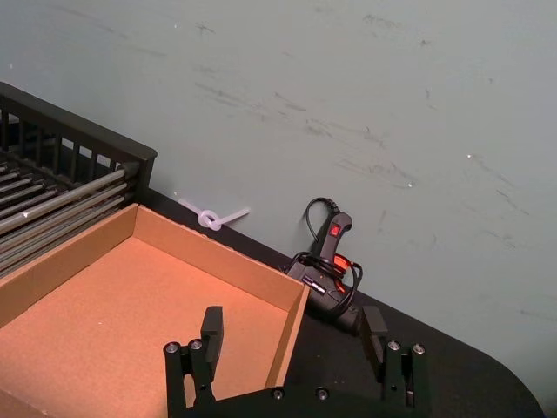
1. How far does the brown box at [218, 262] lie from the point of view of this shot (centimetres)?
Roughly 35.7 centimetres from the viewpoint.
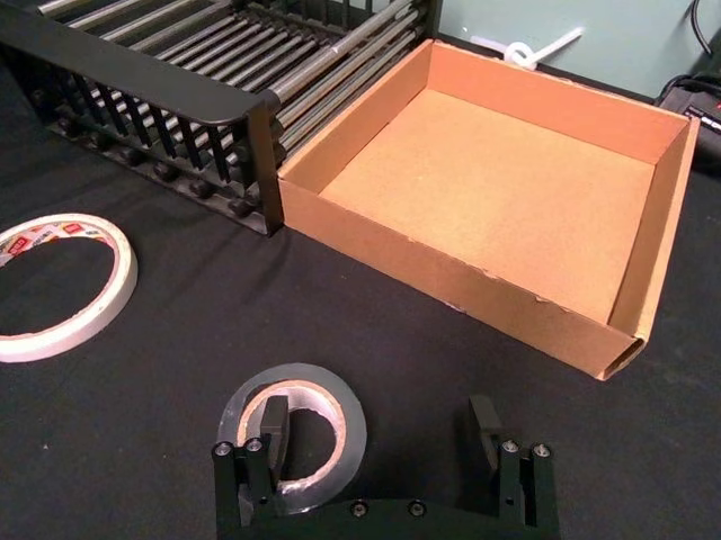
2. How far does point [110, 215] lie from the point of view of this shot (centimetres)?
Roughly 28.0 centimetres from the viewpoint.
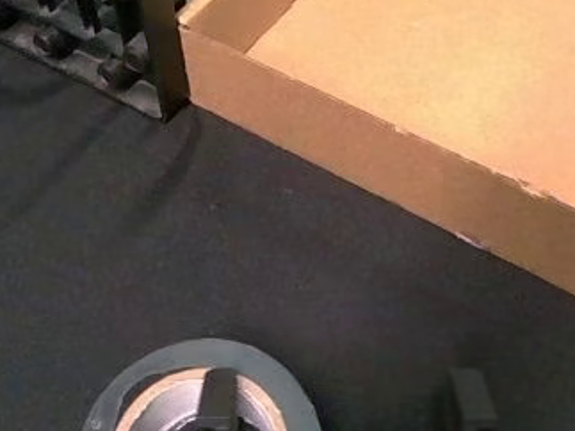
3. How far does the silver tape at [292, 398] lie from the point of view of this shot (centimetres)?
Roughly 19.0 centimetres from the viewpoint.
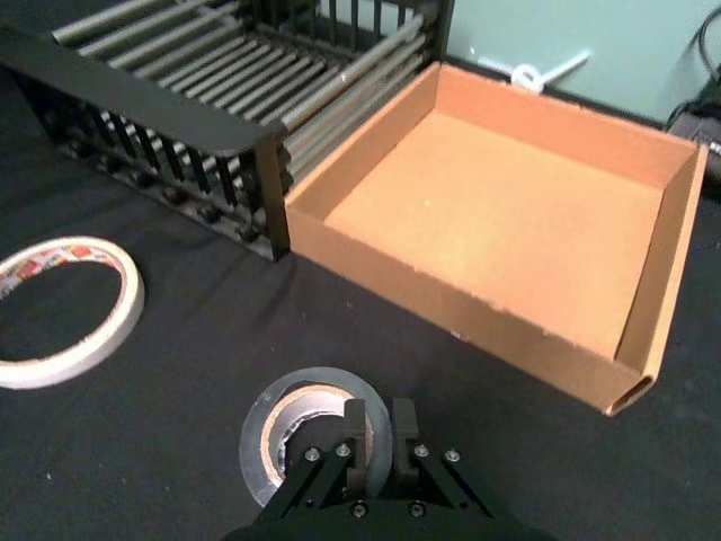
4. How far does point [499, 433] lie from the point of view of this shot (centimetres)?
Roughly 20.7 centimetres from the viewpoint.
